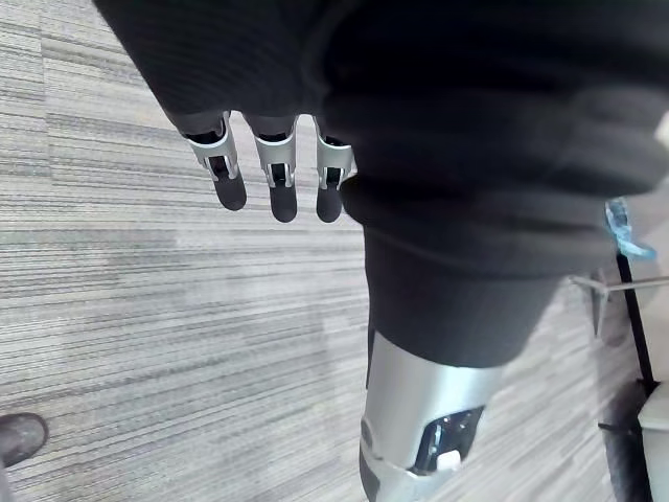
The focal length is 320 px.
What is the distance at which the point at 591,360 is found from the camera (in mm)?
1489

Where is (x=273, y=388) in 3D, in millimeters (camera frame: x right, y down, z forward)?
(-128, 236, 585)

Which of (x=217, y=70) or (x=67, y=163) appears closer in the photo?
(x=217, y=70)

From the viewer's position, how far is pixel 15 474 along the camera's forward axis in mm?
387

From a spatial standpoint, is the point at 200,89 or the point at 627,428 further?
the point at 627,428

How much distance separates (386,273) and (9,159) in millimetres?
609

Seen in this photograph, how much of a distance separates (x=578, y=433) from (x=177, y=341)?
158.4cm

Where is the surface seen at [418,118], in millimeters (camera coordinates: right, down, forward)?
(12, -23, 50)

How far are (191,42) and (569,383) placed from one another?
1.70 meters

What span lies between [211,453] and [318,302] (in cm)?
31.6

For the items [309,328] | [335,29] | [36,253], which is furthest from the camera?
[309,328]

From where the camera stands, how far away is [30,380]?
41.2 centimetres

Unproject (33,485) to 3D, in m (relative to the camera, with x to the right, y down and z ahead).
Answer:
(-0.400, 0.291, 0.396)

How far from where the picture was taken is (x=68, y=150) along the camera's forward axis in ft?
1.53

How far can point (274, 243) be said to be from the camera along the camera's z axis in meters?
0.63

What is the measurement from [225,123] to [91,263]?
0.47 metres

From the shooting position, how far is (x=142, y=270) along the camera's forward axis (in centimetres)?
49.7

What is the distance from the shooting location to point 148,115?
0.53m

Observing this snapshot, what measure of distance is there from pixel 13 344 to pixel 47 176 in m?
0.23

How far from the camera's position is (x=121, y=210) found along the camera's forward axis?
49.2 cm

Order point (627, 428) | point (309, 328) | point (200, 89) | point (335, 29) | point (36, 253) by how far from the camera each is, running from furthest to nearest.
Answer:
point (627, 428) > point (309, 328) > point (36, 253) > point (200, 89) > point (335, 29)

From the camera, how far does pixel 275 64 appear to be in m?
0.06

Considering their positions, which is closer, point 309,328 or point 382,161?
point 382,161
